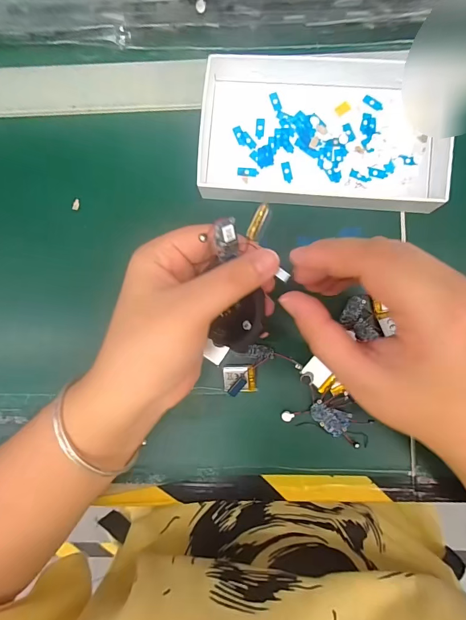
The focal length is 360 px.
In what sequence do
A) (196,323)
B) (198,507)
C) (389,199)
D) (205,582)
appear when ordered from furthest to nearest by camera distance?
(198,507), (389,199), (205,582), (196,323)

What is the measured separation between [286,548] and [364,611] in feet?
0.27

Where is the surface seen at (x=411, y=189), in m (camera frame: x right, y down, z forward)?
(0.135, -0.091, 0.275)

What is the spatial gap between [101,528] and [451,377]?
1.490 ft

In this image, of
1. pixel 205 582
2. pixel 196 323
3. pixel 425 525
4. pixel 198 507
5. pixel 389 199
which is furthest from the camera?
pixel 425 525

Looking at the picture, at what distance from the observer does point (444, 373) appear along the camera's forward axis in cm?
15.6

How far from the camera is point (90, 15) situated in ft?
0.93

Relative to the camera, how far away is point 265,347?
271 mm

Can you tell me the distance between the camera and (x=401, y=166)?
277mm

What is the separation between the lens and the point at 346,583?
0.707 feet

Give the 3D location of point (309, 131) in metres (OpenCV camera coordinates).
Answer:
(0.059, -0.139, 0.282)

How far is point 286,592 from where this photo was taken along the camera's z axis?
0.672 feet

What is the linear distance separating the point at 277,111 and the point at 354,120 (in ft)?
0.20

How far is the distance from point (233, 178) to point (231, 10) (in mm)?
130

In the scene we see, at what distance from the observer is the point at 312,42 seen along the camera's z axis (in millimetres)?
307

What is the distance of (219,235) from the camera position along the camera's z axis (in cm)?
18.5

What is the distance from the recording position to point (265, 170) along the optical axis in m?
0.28

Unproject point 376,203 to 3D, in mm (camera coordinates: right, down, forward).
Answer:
(111, -82, 280)

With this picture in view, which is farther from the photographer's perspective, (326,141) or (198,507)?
(198,507)

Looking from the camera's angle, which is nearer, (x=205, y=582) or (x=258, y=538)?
(x=205, y=582)

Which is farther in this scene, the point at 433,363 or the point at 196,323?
the point at 196,323

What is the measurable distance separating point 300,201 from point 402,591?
26.8 cm

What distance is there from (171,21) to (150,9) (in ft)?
0.06
